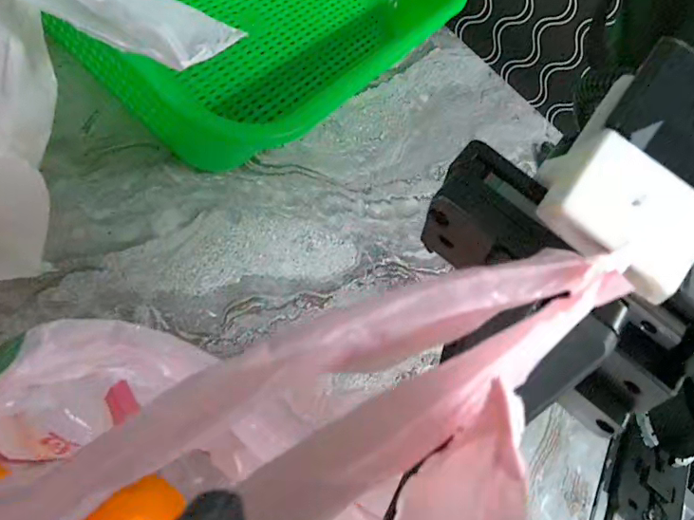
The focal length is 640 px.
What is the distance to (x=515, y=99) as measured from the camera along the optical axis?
747 mm

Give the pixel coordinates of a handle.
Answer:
(377, 338)

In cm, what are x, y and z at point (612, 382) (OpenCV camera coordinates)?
(9.3, 4.0, 21.5)

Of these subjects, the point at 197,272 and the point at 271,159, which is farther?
the point at 271,159

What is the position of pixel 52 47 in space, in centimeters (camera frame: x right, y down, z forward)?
(-21.9, -15.8, 53.6)

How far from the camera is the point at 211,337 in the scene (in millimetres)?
483

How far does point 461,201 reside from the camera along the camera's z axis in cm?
20.0

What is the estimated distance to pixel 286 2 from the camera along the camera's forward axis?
655mm

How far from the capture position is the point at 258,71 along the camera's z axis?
1.970 ft

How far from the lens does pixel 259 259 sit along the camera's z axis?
522 millimetres

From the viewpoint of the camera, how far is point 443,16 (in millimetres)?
597

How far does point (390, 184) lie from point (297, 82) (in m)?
0.13

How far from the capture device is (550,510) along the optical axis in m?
0.52

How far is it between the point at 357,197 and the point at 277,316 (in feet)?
0.44

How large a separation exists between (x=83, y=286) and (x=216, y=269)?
85 mm

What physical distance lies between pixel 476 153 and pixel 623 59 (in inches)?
2.39
